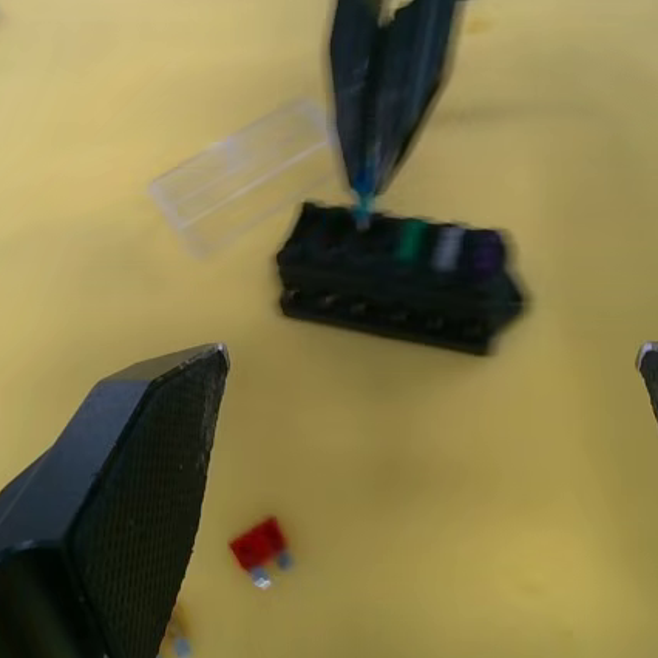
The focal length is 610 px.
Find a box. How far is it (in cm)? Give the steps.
Location: (400, 277)
Opposite edges: (275, 260), (524, 298)
Size in the image = √((524 - 275)² + (298 - 260)²) = 252 px
True size ≈ 10.1 cm
Depth = focal length · true size / size in the image = 610 · 10.1 / 252 = 24.4 cm
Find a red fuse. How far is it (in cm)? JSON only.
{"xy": [261, 546], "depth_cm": 21.4}
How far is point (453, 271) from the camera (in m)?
0.222
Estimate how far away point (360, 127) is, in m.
0.167
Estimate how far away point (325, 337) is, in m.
0.258
